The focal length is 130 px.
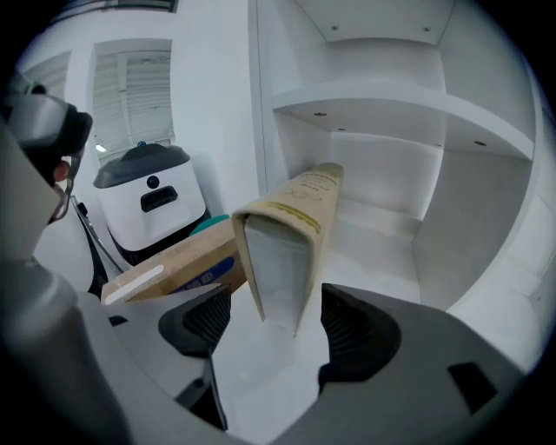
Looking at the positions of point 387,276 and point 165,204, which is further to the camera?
point 165,204

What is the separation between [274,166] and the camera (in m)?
0.148

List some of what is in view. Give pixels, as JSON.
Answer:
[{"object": "tan book", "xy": [283, 251]}]

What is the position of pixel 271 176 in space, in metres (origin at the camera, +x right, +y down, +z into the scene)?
(-0.007, -0.053, 0.155)

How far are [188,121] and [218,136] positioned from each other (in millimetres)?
452

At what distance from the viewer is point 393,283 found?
16.9cm

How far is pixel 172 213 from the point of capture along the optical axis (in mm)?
517

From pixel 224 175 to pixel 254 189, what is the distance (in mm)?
239

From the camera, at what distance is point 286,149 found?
151 millimetres

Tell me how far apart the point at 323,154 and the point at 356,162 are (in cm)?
9.5

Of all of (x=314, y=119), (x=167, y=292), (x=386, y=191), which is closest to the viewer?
(x=314, y=119)

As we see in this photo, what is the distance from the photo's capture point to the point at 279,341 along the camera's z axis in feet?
0.451

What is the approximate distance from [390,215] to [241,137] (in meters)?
0.583

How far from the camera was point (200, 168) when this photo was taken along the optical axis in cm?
81.0

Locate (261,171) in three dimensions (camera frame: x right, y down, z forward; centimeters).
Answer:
(-2.1, -6.2, 16.0)

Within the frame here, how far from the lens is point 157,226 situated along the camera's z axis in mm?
464

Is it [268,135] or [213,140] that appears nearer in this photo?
[268,135]

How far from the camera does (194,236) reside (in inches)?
18.74
